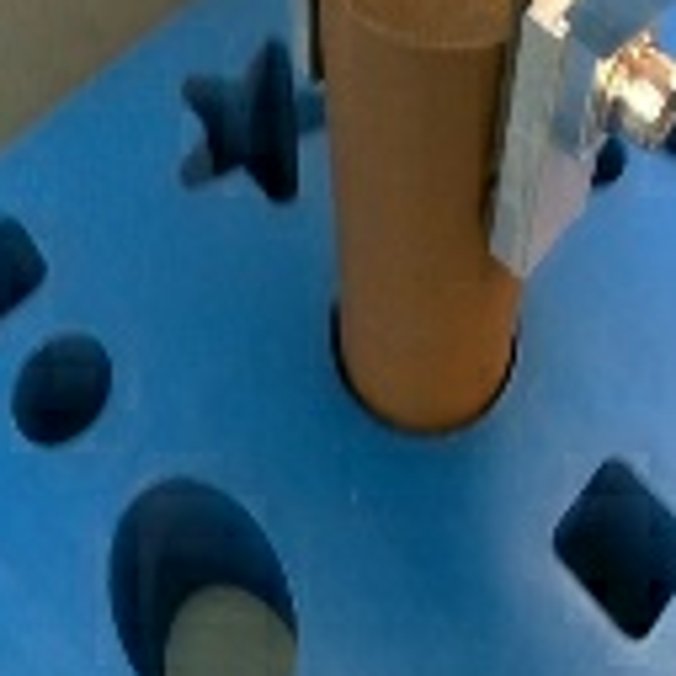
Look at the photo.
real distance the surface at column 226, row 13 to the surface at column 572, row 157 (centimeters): 14.8
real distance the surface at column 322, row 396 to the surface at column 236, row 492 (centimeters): 2.5
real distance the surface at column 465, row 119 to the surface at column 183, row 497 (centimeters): 9.6
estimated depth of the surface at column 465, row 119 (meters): 0.128
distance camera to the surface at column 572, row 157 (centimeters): 12.1
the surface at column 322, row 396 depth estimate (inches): 7.4
